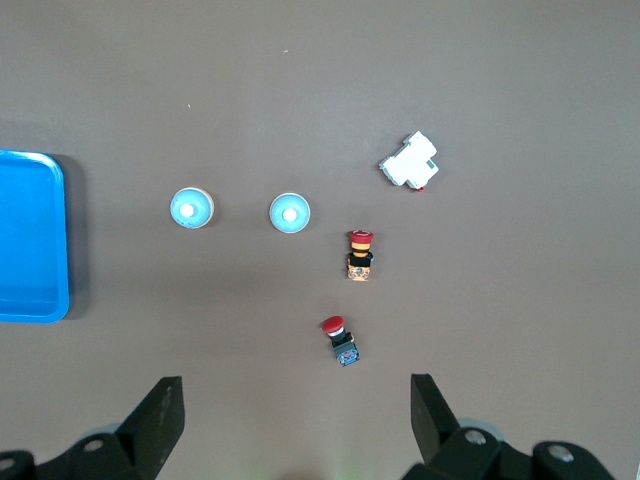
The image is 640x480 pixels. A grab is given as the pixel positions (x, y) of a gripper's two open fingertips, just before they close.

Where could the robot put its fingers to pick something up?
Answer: [[326, 344], [356, 330]]

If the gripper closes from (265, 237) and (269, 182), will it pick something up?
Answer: No

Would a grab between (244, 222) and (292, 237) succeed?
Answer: No

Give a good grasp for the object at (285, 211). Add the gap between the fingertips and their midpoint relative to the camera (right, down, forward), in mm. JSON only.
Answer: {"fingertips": [[265, 206], [314, 217]], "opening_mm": 79, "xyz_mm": [-50, -46, 612]}

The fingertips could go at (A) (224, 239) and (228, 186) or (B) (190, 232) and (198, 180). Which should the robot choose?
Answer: B

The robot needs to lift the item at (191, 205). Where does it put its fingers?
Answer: [[184, 183], [205, 231]]

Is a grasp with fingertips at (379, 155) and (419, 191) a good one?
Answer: Yes

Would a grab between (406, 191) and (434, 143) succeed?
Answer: Yes

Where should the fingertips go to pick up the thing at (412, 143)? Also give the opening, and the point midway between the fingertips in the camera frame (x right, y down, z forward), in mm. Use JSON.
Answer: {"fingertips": [[385, 182], [412, 130]], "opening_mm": 90, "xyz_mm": [121, -134, 609]}

